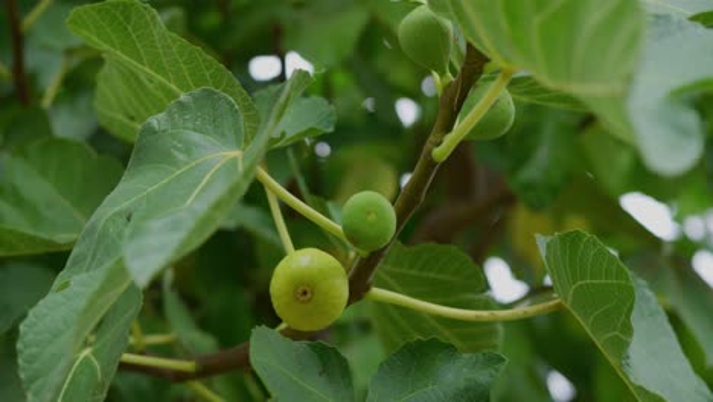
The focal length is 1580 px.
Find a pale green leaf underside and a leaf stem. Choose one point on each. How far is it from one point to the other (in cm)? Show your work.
Pale green leaf underside: at (434, 288), depth ≈ 93.2 cm
Leaf stem: at (460, 312), depth ≈ 82.4 cm
Offset across the image ≈ 1.1 cm
Depth offset = 93.2 - 82.4 = 10.8 cm
Straight-line distance = √(offset across the image² + depth offset²) = √(1.1² + 10.8²) = 10.9 cm
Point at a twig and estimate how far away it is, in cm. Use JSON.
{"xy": [370, 261], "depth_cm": 79.1}
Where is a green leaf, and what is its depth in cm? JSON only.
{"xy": [179, 181], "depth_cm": 71.6}
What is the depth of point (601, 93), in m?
0.574
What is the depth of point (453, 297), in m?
0.933
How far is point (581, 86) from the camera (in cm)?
58.9
